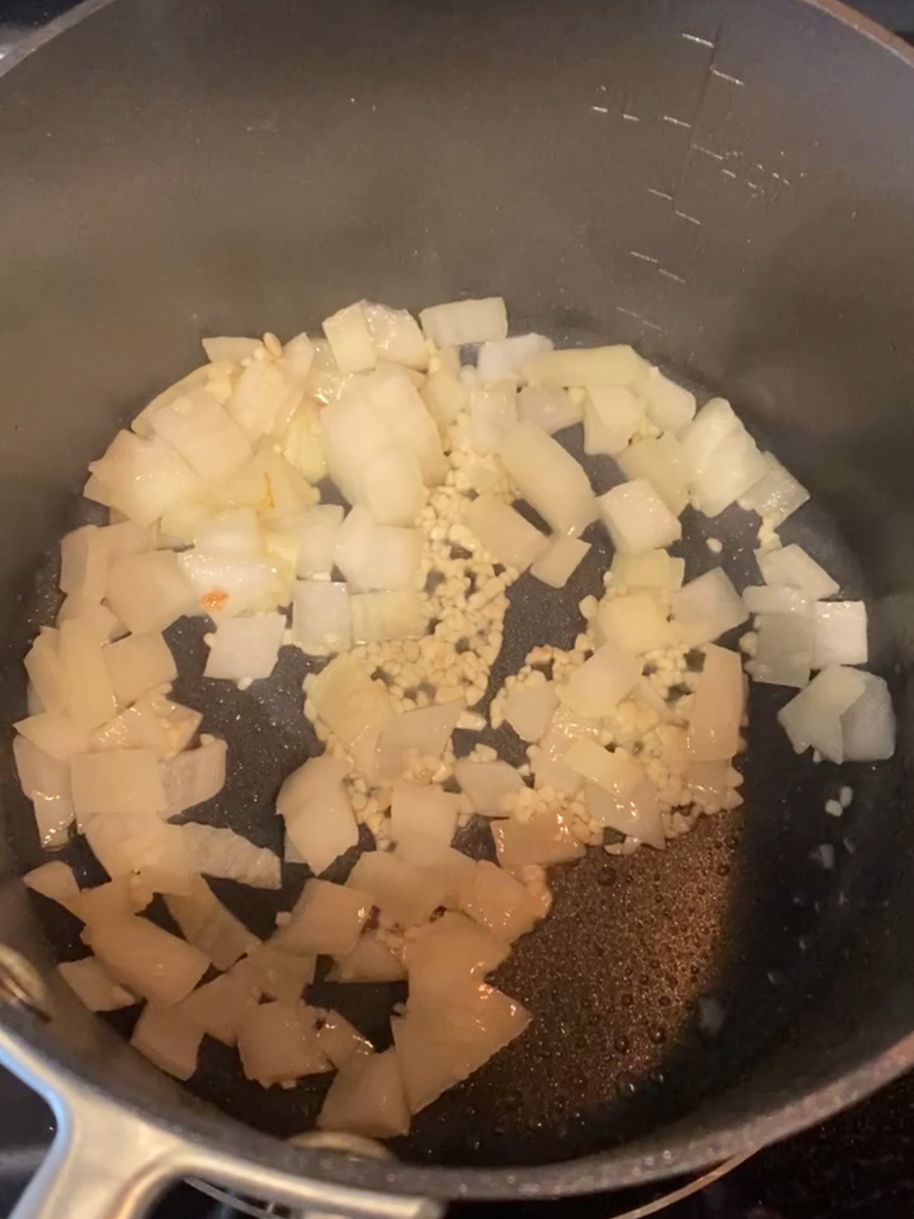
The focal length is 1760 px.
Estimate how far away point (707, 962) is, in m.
0.322
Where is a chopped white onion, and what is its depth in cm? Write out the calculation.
Location: (318, 812)
Edges: (313, 758), (323, 871)
Apparent span = √((323 - 313)² + (871 - 758)²) = 113 px
True span ≈ 2.1 cm
Depth = focal length · true span / apparent span = 1760 · 2.1 / 113 = 32.7 cm
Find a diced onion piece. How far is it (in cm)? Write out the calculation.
Location: (453, 1039)
Edges: (401, 1073), (513, 1000)
Apparent span = √((513 - 401)² + (1073 - 1000)²) = 134 px
True span ≈ 2.3 cm
Depth = focal length · true span / apparent span = 1760 · 2.3 / 134 = 30.2 cm
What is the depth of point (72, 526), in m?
0.350
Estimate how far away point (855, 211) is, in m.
0.313
